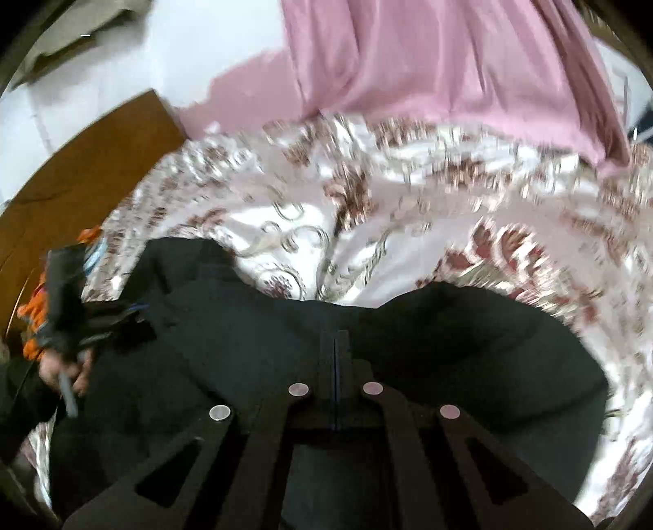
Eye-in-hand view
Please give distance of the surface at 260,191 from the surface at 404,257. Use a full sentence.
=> Taking depth into account, the surface at 260,191 and the surface at 404,257 are 11.3 inches apart.
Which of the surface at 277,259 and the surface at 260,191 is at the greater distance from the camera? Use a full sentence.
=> Comparing the surface at 277,259 with the surface at 260,191, the object at greater depth is the surface at 260,191.
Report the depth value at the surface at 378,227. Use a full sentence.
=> From the lens, the surface at 378,227 is about 12.0 inches away.
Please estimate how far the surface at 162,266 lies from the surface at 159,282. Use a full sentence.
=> The Euclidean distance from the surface at 162,266 to the surface at 159,282 measures 0.9 inches.
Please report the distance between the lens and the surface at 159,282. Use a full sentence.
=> The surface at 159,282 has a depth from the camera of 10.1 inches.
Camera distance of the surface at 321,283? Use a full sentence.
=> Measured from the camera, the surface at 321,283 is 11.9 inches away.
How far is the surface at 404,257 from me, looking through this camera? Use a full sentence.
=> Looking through the camera, the surface at 404,257 is about 10.0 inches away.
